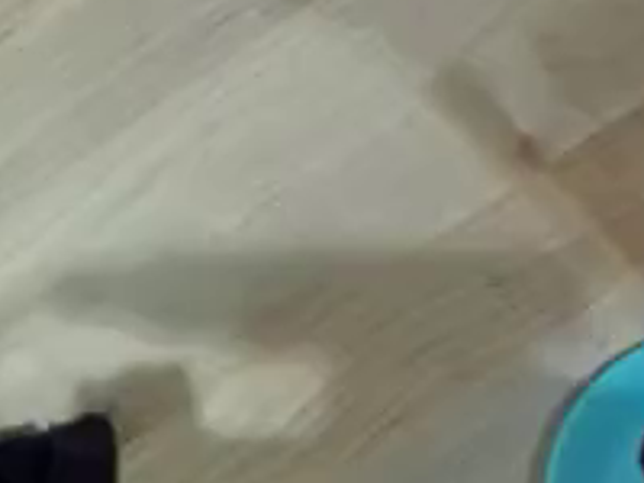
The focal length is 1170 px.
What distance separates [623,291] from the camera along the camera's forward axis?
1.337ft

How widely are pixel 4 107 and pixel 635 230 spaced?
0.708 ft

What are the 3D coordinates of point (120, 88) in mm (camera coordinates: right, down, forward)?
(-70, -53, 407)

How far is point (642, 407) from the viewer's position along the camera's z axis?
397 millimetres

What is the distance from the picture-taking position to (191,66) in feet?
1.344

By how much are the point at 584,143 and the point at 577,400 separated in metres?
0.085

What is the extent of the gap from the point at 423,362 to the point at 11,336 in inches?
5.51

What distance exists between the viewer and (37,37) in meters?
0.408

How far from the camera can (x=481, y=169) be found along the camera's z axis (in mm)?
410

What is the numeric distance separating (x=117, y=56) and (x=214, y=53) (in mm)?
33

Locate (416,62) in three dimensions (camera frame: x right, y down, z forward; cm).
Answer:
(3.0, -5.9, 41.4)

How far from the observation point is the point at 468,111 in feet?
1.355

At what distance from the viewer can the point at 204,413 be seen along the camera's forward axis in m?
0.393

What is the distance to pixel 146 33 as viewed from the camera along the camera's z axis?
41.0cm

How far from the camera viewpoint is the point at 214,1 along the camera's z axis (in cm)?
41.3

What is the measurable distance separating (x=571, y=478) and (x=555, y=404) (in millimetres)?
25

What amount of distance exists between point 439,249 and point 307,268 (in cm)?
4.4

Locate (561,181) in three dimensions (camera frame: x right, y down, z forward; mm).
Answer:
(77, -19, 411)
